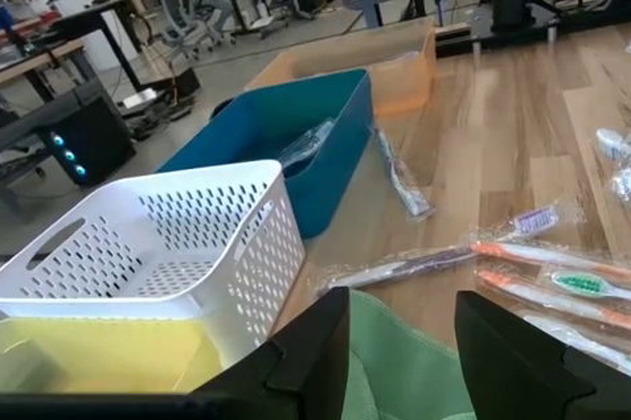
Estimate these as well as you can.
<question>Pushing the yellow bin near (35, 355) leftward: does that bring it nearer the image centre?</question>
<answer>no</answer>
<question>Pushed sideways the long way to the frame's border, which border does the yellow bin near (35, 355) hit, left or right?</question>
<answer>right</answer>
